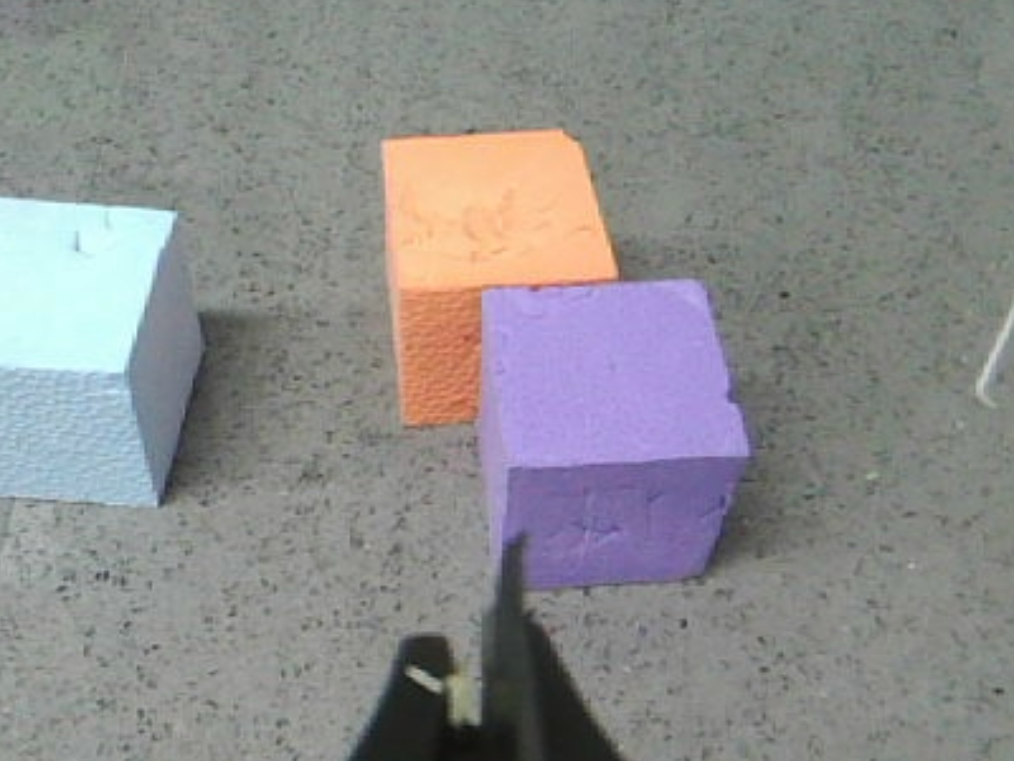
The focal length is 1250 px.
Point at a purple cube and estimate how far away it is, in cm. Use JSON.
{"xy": [609, 419], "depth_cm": 30.4}
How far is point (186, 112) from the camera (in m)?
0.472
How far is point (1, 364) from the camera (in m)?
0.313
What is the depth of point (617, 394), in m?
0.309
